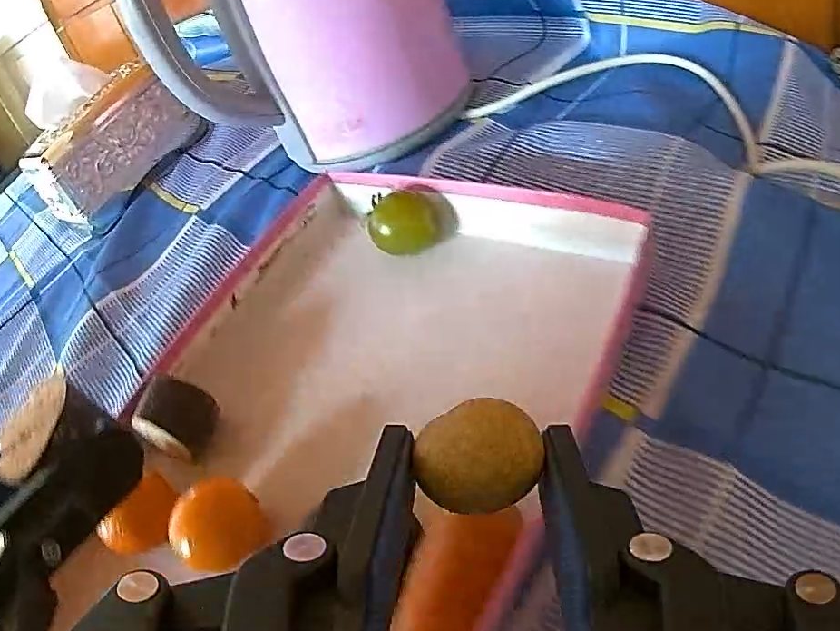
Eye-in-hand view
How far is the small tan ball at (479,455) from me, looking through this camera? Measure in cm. The z-distance from the camera to the small tan ball at (479,455) is 10.3 cm.
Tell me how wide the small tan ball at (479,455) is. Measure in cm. The small tan ball at (479,455) measures 2.6 cm across.
